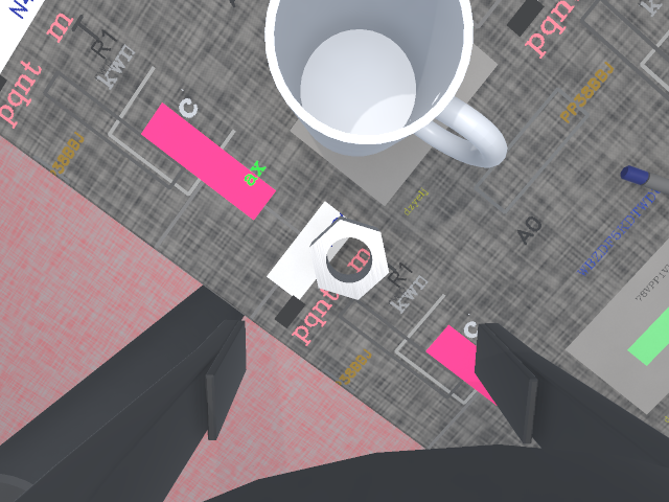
Query: Which sits closer to the camera, the spot at pixel (94,367) or the spot at pixel (191,273), in this frame? Reply in plain English.
Result: The closer one is the spot at pixel (191,273).
Query: What depth would a depth sensor at the camera report for the mug at (379,74), in inches? Reply in plain English.
Result: Maybe 9.1 inches.
Query: What depth does the camera see the spot at pixel (224,113) at, in inches? Reply in plain English.
Result: Approximately 9.4 inches.
Query: Let me know the depth of the nut at (348,280). (in inches) Reply in plain English.
Result: That's 9.4 inches.
Query: Any idea how far the mug at (379,74) is from the nut at (348,280), in inches? Reply in plain English.
Result: roughly 4.4 inches
